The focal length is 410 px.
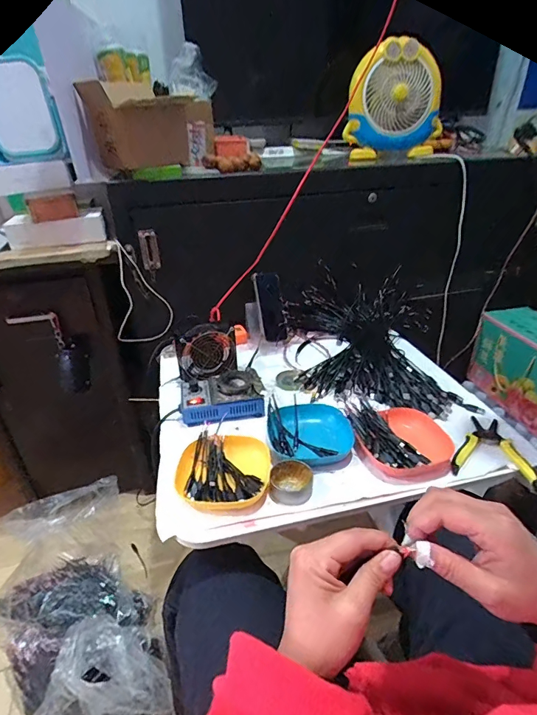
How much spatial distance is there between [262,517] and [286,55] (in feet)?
3.658

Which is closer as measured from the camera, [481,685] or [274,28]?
[481,685]

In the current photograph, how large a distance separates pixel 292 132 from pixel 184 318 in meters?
0.651

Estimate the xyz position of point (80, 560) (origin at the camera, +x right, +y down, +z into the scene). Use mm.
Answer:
(-455, 493, 1002)

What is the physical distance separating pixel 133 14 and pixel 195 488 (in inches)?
48.39

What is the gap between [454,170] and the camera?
0.969 metres

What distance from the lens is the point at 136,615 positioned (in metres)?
0.906

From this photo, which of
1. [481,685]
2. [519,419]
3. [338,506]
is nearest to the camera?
[481,685]

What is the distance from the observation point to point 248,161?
3.061 feet

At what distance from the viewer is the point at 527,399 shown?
1143 mm

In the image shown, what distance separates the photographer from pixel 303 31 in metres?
0.998

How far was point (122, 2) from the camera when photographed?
3.589 feet

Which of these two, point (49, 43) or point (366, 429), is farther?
point (49, 43)

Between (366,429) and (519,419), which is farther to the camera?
(519,419)

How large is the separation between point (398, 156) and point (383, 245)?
8.74 inches

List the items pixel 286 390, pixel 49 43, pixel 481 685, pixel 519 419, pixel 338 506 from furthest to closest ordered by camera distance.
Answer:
pixel 519 419
pixel 49 43
pixel 286 390
pixel 338 506
pixel 481 685

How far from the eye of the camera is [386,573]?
32.0cm

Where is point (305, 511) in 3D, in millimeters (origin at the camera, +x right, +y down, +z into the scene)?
(52, 218, 584)

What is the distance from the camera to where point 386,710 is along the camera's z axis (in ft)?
1.214

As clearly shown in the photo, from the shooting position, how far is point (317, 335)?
1.035 m

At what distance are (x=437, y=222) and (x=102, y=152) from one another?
817 millimetres

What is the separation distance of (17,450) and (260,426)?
0.712 meters

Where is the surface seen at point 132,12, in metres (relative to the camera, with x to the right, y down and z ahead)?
(-0.360, -0.911, 1.093)
